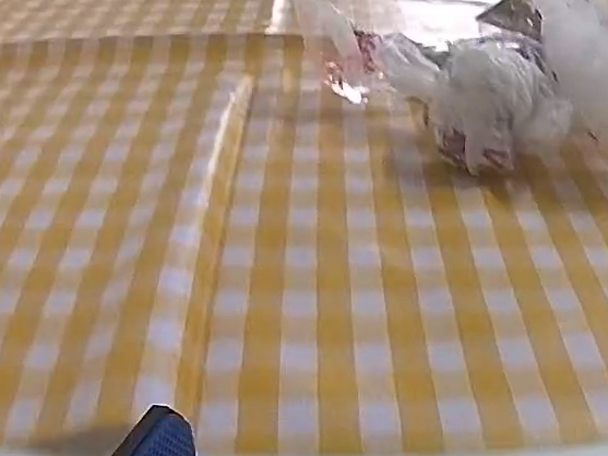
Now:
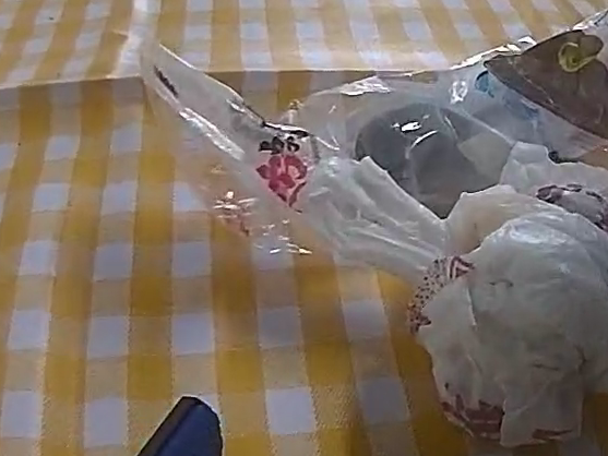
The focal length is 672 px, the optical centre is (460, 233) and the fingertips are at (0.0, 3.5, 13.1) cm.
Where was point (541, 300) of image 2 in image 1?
[481, 72]
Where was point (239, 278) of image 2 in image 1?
[335, 111]
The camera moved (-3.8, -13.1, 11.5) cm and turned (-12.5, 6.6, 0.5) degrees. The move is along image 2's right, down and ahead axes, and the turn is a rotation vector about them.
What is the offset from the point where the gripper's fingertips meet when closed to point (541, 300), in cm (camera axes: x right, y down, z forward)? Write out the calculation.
Match in image 1: (481, 72)
Lens distortion: small
With the camera's turn undone = (481, 72) rotated by (12.5, -6.6, -0.5) degrees = (399, -95)
Disparity in y = -95 - 300 = -395 px
Pixels from centre = -95 - 233 = -328 px
Depth = (focal length * move down - pixels from centre * move ahead) / disparity = (672 * (-13.1) - (-328) * 11.5) / (-395) = (-8803.2 - (-3772)) / (-395) = -5031.2 / (-395) = 12.7 cm
Right of the camera = (x - centre x) * depth / focal length = (541 - 460) * 12.7 / 672 = 1.5 cm
Down from the camera = (y - centre y) * depth / focal length = (300 - 233) * 12.7 / 672 = 1.3 cm
From the fingertips = (right, down, depth) - fingertips = (1.5, 1.3, 12.7) - (0.0, 3.5, 13.1) = (1.5, -2.2, -0.4) cm
Between the fingers? no
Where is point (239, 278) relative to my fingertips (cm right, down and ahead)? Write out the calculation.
Match in image 1: (335, 111)
Lens distortion: small
With the camera's turn undone = (335, 111) rotated by (12.5, -6.6, -0.5) degrees = (239, -54)
Disparity in y = -54 - 278 = -332 px
Pixels from centre = -54 - 233 = -287 px
Depth = (focal length * move down - pixels from centre * move ahead) / disparity = (672 * (-13.1) - (-287) * 11.5) / (-332) = (-8803.2 - (-3300.5)) / (-332) = -5502.7 / (-332) = 16.6 cm
Right of the camera ≈ -5.7 cm
Down from the camera ≈ 1.2 cm
From the fingertips = (right, down, depth) - fingertips = (-5.7, 1.2, 16.6) - (0.0, 3.5, 13.1) = (-5.7, -2.3, 3.5) cm
Between the fingers? no
